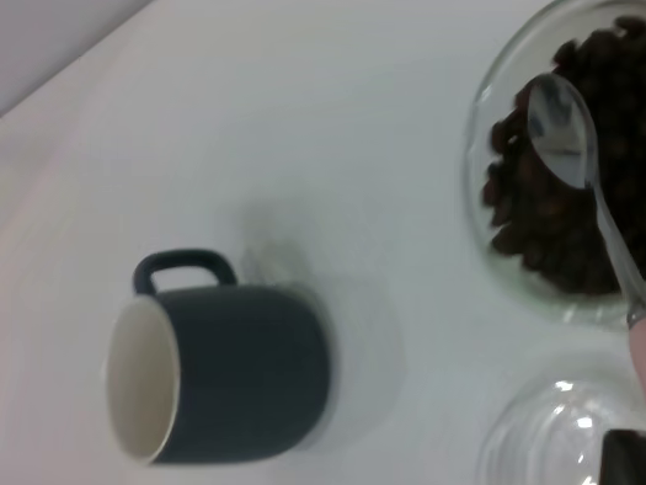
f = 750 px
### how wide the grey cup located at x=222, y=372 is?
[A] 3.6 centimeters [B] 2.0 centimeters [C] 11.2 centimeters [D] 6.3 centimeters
C

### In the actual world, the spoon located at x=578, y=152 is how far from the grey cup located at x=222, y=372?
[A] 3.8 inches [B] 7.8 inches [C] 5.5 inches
B

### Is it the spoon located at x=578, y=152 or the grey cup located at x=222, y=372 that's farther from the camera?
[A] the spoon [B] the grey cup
B

